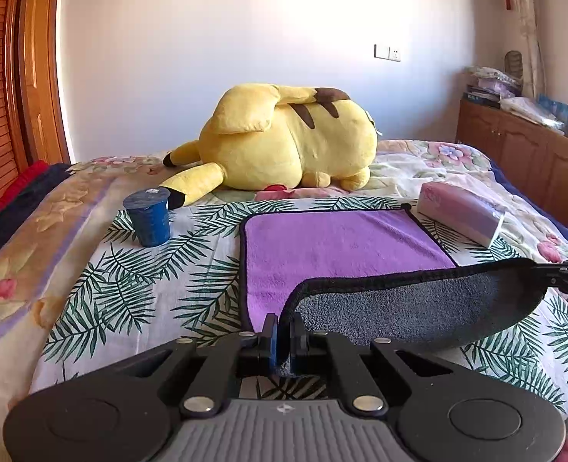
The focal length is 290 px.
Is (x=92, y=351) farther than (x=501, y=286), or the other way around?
(x=92, y=351)

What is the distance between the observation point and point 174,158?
26.96 inches

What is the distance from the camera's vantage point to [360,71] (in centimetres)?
143.0

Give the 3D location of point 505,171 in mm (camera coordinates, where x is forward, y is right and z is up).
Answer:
(1247, 1252, 367)

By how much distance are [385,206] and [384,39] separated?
1.420 meters

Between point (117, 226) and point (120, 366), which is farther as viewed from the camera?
point (117, 226)

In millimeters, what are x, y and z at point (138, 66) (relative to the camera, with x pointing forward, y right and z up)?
(1249, -800, 929)

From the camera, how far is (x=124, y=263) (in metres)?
0.340

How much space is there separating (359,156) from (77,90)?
166.7 cm

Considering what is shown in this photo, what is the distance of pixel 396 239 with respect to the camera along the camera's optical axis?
39.5 cm

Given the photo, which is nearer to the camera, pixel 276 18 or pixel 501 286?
pixel 501 286

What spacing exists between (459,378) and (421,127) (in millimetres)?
1912

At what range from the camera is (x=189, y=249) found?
14.66 inches

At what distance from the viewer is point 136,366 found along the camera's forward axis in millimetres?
70

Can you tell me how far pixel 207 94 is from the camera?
4.634 ft

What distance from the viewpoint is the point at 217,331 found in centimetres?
24.8

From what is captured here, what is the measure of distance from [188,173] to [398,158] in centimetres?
62.1

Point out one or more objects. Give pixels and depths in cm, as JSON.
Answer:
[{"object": "purple towel", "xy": [332, 244], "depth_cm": 38.0}]
